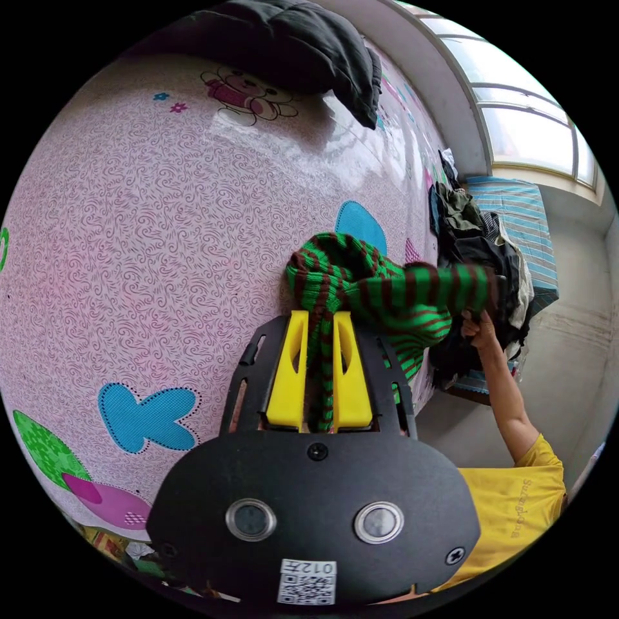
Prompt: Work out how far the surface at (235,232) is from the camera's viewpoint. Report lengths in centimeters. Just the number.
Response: 14.4

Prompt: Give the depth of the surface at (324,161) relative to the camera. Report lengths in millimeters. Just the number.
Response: 192

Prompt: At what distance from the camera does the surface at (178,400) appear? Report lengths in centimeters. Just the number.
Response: 12.9

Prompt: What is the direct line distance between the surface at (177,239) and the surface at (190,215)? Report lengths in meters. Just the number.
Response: 0.023

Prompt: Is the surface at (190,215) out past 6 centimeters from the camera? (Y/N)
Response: Y

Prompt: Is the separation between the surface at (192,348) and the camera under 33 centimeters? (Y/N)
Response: Y

